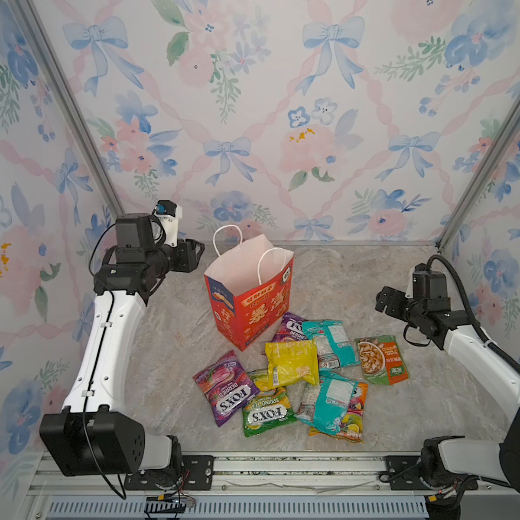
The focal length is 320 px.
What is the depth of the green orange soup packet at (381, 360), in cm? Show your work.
Edge pixels: (375, 336), (387, 385)
Actual size ≈ 14.2 cm
Size in pixels = √((387 - 375)² + (385 - 336)²) = 50 px
Distance from the camera = focal length × actual size / size in pixels = 320 × 14.2 / 50 = 90.9 cm
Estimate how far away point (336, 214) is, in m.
1.171
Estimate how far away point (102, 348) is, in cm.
44.9
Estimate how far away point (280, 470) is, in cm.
76.9
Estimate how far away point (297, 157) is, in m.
1.001
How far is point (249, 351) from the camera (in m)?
0.952
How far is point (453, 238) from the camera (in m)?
1.205
